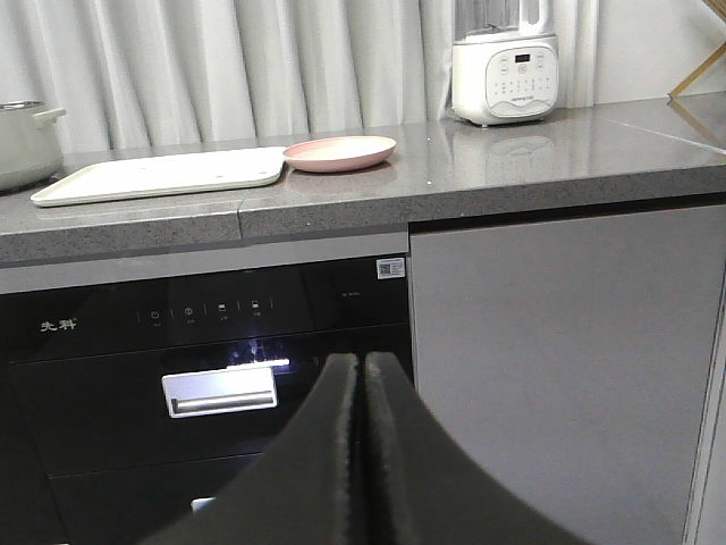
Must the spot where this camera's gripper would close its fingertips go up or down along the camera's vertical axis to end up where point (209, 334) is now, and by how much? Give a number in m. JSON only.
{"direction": "down", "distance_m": 0.085}

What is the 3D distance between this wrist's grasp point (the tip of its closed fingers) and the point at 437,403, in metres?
0.805

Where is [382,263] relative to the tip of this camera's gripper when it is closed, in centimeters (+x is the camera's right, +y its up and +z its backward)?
(3.0, 1.8, -68.1)

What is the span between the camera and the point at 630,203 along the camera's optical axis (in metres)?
0.784

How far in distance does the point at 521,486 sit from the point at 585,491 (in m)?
0.114

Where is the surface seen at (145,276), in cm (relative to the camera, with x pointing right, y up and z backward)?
(-29.9, -2.9, -78.6)

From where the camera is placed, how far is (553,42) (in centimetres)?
112.6

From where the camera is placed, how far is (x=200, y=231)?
752 millimetres

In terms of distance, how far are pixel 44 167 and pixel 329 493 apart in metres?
1.098

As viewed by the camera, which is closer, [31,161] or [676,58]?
[31,161]

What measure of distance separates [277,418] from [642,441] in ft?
1.962

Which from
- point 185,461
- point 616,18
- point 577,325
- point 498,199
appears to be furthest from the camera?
point 616,18

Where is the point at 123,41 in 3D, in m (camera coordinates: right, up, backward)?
(-0.532, 0.479, -1.268)

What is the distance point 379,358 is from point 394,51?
1.289 metres

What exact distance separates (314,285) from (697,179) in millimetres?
535

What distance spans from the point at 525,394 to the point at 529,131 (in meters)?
0.516

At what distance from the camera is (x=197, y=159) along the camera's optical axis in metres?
1.083

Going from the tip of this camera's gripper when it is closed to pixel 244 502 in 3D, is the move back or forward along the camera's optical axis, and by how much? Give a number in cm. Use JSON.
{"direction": "back", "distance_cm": 5.4}

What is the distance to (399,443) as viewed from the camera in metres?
0.082

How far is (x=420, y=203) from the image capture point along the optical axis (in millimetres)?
755

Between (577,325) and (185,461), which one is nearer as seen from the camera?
(577,325)

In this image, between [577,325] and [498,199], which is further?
[577,325]

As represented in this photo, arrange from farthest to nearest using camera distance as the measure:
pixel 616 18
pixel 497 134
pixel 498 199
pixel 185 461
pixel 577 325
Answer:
pixel 616 18, pixel 497 134, pixel 185 461, pixel 577 325, pixel 498 199

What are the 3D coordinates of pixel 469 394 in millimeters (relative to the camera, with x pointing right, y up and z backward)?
(168, -218, -886)

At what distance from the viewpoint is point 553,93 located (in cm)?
114.4

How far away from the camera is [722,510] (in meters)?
0.917

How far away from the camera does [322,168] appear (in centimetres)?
89.2
